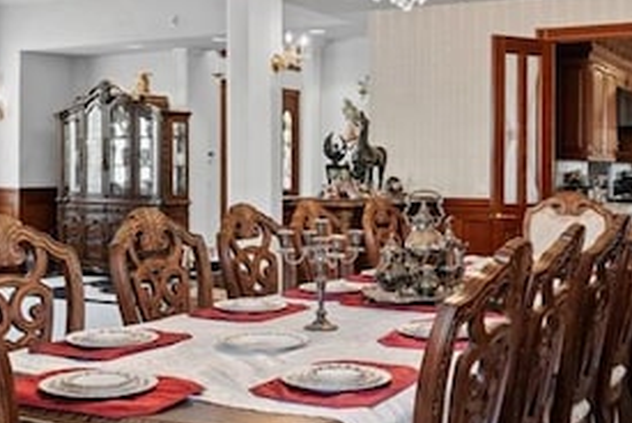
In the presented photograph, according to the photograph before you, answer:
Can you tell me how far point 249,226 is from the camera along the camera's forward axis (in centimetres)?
383

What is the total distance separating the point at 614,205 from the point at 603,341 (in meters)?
7.40

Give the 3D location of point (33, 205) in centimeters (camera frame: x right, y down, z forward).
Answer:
(-322, -7, 1091)

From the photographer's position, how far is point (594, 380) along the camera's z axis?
3.25 metres

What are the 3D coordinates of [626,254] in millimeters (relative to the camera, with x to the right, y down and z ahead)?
(1058, 145, 3254)

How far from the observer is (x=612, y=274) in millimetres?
3061

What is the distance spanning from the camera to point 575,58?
8699 mm

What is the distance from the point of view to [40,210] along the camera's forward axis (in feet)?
36.1

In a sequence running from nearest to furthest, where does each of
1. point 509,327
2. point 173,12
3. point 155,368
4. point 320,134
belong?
point 509,327, point 155,368, point 173,12, point 320,134

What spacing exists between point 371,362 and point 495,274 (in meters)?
0.62

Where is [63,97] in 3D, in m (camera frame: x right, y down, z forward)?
(-2.99, -1.35, 11.33)

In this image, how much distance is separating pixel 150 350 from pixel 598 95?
7413 mm

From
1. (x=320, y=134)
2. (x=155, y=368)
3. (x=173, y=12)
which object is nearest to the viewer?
(x=155, y=368)

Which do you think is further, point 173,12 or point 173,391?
point 173,12

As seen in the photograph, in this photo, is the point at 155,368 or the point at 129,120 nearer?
the point at 155,368

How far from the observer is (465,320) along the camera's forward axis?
1718mm

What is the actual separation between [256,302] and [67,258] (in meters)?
0.71

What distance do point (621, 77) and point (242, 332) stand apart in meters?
8.28

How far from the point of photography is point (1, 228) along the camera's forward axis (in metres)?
2.62

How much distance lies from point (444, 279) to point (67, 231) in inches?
322

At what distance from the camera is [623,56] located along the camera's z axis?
10107 mm

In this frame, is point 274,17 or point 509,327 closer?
point 509,327

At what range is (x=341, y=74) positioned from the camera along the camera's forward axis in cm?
1164
